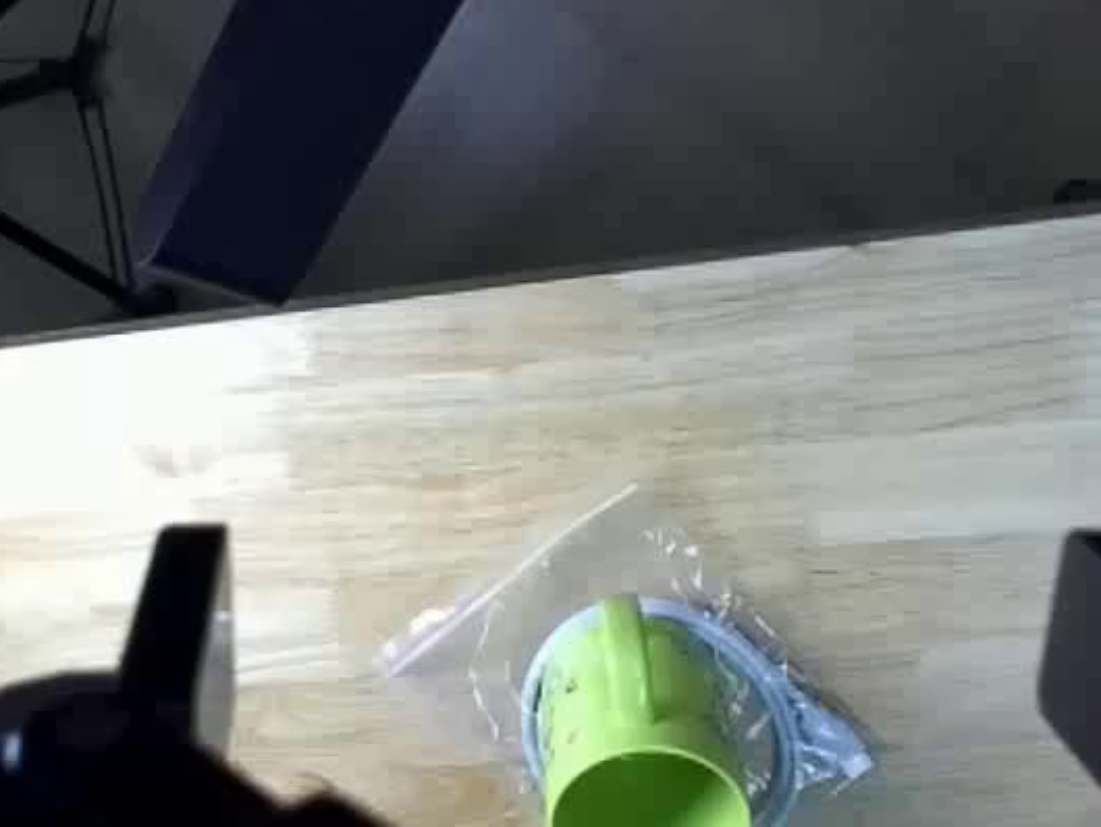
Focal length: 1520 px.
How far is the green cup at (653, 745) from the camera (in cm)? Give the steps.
Physical span: about 7.6 cm
Endpoints: (543, 771), (719, 730)
Span in the image = sqrt((719 - 543)^2 + (771 - 730)^2) = 181 px
Distance from the camera = focal length * physical span / span in the image = 1520 * 7.6 / 181 = 63.8 cm
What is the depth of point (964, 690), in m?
0.70
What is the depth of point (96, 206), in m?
1.45
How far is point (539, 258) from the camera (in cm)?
140.6
